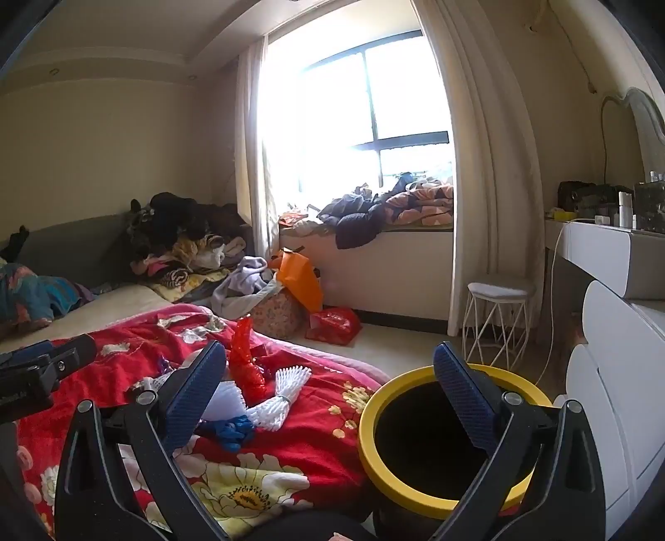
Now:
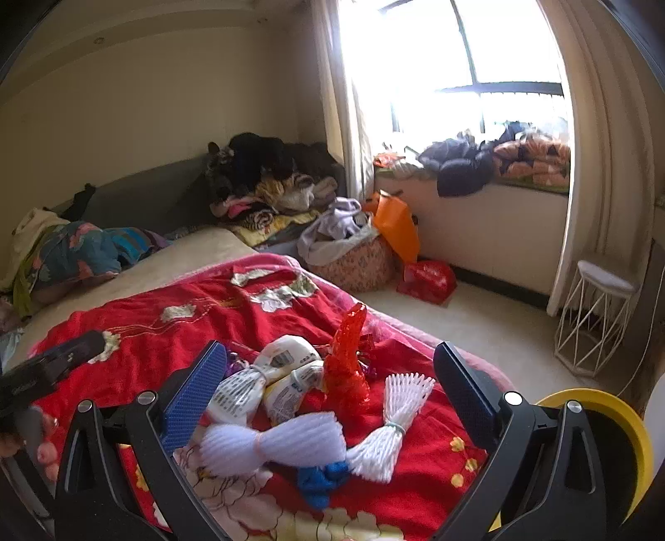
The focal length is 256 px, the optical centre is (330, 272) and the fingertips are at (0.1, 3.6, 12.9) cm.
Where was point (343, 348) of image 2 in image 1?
[236, 344]
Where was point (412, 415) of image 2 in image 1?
[295, 390]
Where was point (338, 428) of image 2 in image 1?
[237, 389]
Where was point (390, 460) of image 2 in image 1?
[280, 415]
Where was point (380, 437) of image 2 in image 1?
[271, 402]
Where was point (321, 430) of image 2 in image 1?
[225, 389]
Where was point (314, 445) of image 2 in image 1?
[220, 399]
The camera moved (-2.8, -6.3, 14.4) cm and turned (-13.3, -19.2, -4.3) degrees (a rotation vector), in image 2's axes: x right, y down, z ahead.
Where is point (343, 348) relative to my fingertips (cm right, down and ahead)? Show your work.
In image 1: (236, 344)
Lens distortion: small
Corrected for the turn = (236, 344) rotated by (13.3, 19.2, 4.3) degrees = (325, 276)
Disparity in y = 276 − 348 = -72 px
Pixels from centre = 276 − 272 = 4 px
Depth = (focal length × move down − pixels from centre × move ahead) ÷ disparity = (256 × (-6.3) − 4 × 14.4) ÷ (-72) = (-1612.8 − 57.6) ÷ (-72) = -1670.4 ÷ (-72) = 23.2 cm
Right of the camera ≈ 1.1 cm
Down from the camera ≈ 7.1 cm
Offset = (right, down, depth) − fingertips = (1.1, 7.1, 23.2) − (0.1, 3.6, 12.9) = (1.0, 3.5, 10.3) cm
Between the fingers? no
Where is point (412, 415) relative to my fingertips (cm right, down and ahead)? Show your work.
In image 1: (295, 390)
Lens distortion: too large to triangulate
Estimated depth ≈ 23.2 cm
Right of the camera ≈ 8.7 cm
Down from the camera ≈ 15.1 cm
Offset = (right, down, depth) − fingertips = (8.7, 15.1, 23.2) − (0.1, 3.6, 12.9) = (8.6, 11.5, 10.3) cm
Between the fingers? no
